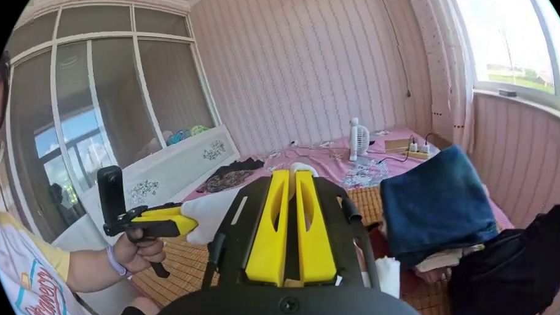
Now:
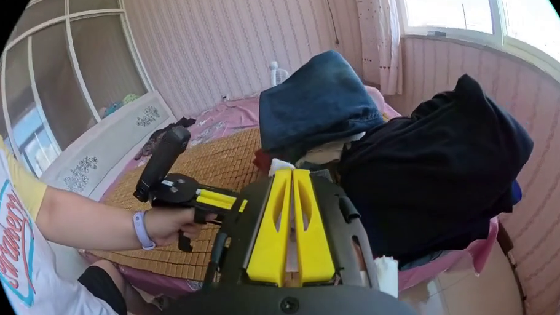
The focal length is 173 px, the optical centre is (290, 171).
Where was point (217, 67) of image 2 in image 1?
[288, 112]
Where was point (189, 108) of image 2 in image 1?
[256, 149]
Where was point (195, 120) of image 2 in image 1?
[263, 163]
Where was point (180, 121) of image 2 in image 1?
[246, 161]
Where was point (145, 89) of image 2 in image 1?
[214, 123]
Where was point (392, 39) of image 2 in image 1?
[466, 98]
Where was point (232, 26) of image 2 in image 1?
[305, 72]
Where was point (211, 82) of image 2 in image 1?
[280, 126]
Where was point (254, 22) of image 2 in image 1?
[328, 70]
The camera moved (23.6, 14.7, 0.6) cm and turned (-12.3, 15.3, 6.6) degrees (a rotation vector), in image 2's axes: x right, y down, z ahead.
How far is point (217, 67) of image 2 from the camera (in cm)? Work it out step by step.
In image 1: (288, 112)
Lens distortion: too large to triangulate
Estimated depth ≈ 178.5 cm
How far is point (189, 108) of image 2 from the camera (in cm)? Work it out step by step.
In image 1: (256, 149)
Lens distortion: too large to triangulate
Estimated depth ≈ 206.4 cm
